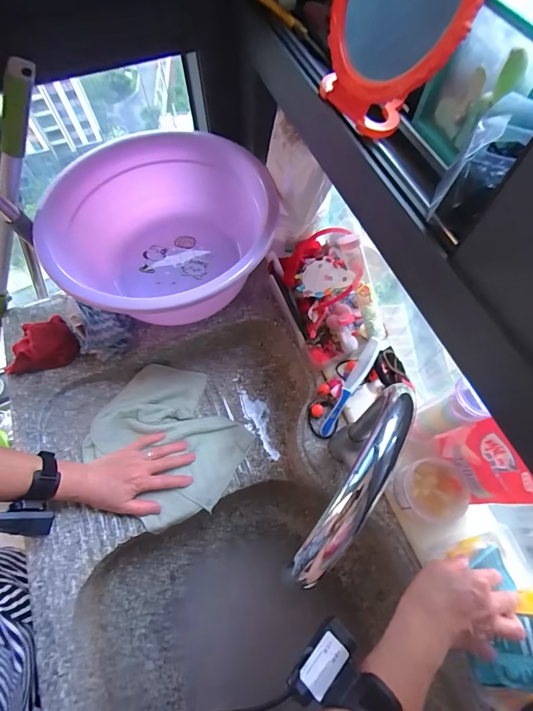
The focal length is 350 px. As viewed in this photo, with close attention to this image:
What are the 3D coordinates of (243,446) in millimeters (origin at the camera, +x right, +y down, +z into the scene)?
(-44, 171, 663)

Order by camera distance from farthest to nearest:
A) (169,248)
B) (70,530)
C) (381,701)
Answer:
(169,248), (70,530), (381,701)

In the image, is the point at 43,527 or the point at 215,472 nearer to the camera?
the point at 43,527

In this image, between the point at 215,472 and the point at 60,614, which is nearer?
the point at 60,614

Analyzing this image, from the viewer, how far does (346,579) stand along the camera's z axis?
664 mm

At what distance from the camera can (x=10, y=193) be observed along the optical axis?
569 mm

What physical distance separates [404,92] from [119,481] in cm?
61.1

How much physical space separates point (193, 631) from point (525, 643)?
1.741 ft

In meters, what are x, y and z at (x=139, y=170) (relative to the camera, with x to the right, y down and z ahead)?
(-0.257, -0.373, 0.707)

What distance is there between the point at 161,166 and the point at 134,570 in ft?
2.572

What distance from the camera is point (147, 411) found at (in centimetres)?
63.9

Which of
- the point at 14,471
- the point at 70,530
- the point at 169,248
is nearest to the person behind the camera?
the point at 14,471

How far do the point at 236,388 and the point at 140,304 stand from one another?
28.3 cm

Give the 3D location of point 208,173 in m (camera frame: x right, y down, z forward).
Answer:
(-0.120, -0.377, 0.729)

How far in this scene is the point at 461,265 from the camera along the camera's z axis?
0.909 ft

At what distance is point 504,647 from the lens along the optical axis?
1.365 ft

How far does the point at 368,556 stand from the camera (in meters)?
0.651

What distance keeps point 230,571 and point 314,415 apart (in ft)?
1.222

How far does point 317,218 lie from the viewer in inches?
24.91

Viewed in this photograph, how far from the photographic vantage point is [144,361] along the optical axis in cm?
67.2

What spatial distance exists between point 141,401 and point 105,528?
0.211 meters

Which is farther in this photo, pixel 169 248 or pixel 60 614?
pixel 169 248

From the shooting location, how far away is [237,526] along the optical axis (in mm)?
703
